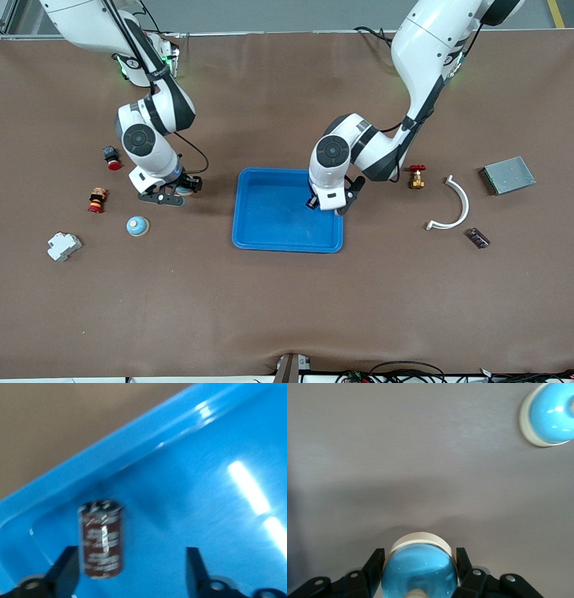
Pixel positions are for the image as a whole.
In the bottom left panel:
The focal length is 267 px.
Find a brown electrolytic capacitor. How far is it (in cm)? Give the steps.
Position in the image: (102, 539)
Endpoints: (101, 500), (101, 579)
Span in pixels = 579 − 500 = 79 px
Actual span ≈ 4.8 cm
Depth = focal length × actual span ÷ span in pixels = 267 × 4.8 ÷ 79 = 16.2 cm
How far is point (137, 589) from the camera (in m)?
0.202
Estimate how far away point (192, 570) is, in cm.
13.3
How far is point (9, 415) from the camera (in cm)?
18.5
